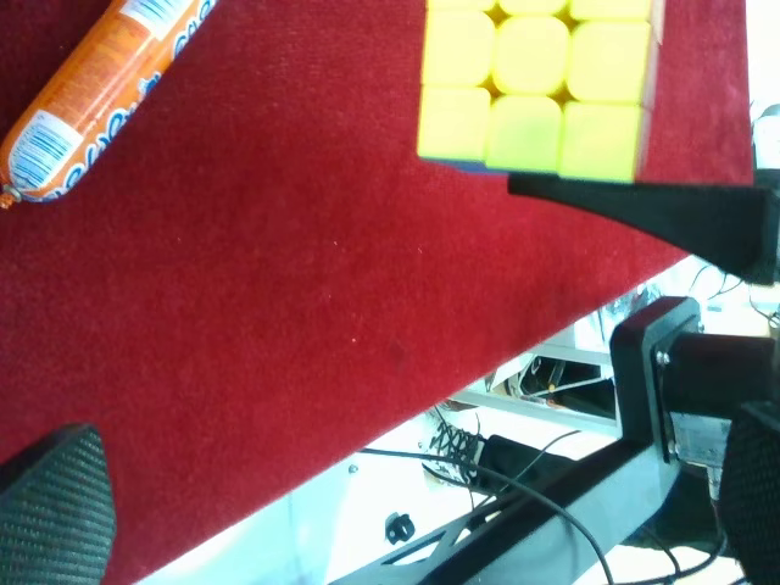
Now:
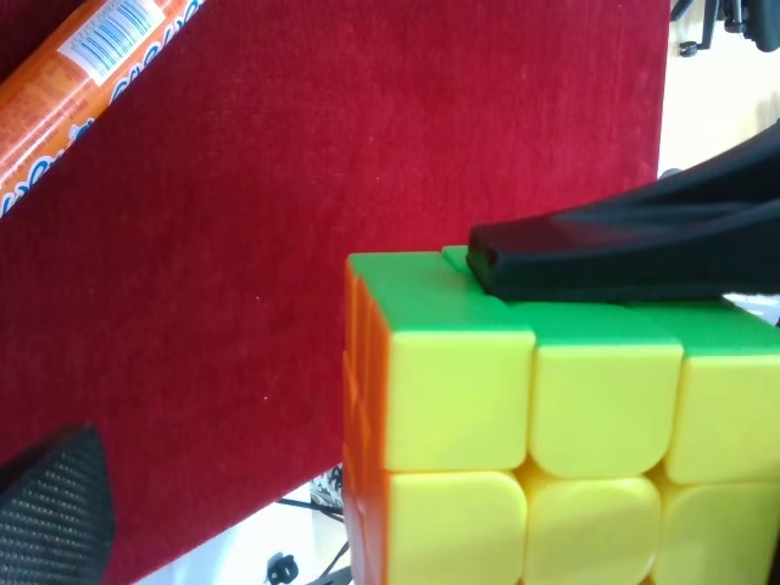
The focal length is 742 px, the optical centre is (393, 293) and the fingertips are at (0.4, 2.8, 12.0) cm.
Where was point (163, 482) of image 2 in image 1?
[266, 418]
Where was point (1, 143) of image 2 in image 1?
[79, 98]
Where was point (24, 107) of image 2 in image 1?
[96, 65]
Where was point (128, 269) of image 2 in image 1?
[211, 218]
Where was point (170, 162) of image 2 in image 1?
[237, 115]
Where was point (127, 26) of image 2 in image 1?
out of view
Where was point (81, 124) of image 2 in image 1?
[148, 78]
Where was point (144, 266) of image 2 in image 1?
[225, 214]
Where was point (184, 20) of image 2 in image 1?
out of view
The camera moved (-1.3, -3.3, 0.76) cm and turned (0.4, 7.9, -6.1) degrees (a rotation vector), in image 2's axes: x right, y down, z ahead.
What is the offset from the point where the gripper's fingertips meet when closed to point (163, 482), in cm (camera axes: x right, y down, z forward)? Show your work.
Same point in image 1: (266, 418)
Lens distortion: small
With the camera's turn undone = (266, 418) rotated by (-0.4, -7.9, 6.1) degrees = (144, 408)
Disparity in y = 408 − 482 = -74 px
Pixels from centre = 408 − 293 = 115 px
Depth = (focal length × move down − pixels from centre × move ahead) / disparity = (742 × (-3.3) − 115 × 0.76) / (-74) = (-2448.6 − 87.4) / (-74) = -2536 / (-74) = 34.3 cm
Right of the camera ≈ -10.5 cm
Down from the camera ≈ 8.6 cm
Offset = (right, down, depth) − fingertips = (-10.5, 8.6, 34.3) − (0.4, 2.8, 12.0) = (-10.9, 5.8, 22.3) cm
Is that point where the fingertips would close? no
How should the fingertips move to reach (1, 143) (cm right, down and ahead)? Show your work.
Same point in image 1: (79, 98)
Lens distortion: small
With the camera's turn undone = (79, 98) rotated by (-0.4, -7.9, 6.1) degrees = (-24, 50)
Disparity in y = 50 − 143 = -93 px
Pixels from centre = 50 − 293 = -243 px
Depth = (focal length × move down − pixels from centre × move ahead) / disparity = (742 × (-3.3) − (-243) × 0.76) / (-93) = (-2448.6 − (-184.68)) / (-93) = -2263.92 / (-93) = 24.3 cm
Right of the camera = (x − centre x) × depth / focal length = (1 − 393) × 24.3 / 742 = -12.8 cm
Down from the camera = (y − centre y) × depth / focal length = (143 − 293) × 24.3 / 742 = -4.9 cm
Offset = (right, down, depth) − fingertips = (-12.8, -4.9, 24.3) − (0.4, 2.8, 12.0) = (-13.2, -7.7, 12.3) cm
Is that point where the fingertips would close? no
